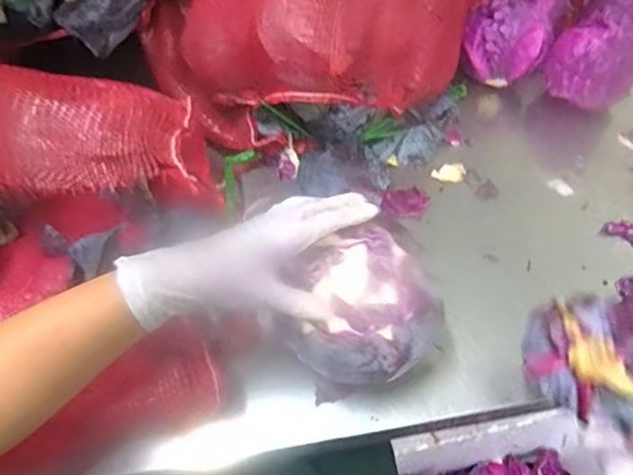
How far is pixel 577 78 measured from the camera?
0.678m

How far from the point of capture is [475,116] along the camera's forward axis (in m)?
0.790

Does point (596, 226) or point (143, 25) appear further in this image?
point (143, 25)

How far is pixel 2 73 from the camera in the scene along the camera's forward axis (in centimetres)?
54.1

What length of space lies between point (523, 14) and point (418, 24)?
7.11 inches

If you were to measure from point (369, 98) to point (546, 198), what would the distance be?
0.257m

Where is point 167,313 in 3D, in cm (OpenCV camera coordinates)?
(-11.0, 5.6, 38.7)

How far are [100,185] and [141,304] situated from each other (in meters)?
0.232

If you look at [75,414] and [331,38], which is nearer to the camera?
[75,414]

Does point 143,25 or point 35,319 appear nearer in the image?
point 35,319

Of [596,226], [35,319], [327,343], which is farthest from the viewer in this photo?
[596,226]

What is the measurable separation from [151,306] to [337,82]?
1.139 ft

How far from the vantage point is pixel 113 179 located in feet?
1.824

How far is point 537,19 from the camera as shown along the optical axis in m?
0.698

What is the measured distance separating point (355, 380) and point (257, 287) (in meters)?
0.127

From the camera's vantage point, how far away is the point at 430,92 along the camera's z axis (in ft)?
2.298

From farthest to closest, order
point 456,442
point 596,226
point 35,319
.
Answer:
point 456,442 → point 596,226 → point 35,319

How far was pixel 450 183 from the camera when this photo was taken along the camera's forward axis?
0.672 metres

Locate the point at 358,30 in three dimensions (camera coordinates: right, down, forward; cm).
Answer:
(4.6, -22.5, 56.7)

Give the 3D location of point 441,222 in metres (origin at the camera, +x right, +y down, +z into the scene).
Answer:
(0.155, -0.019, 0.638)

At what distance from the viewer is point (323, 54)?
1.818 feet

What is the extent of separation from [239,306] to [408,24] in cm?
40.2

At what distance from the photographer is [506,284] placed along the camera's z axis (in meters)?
0.573
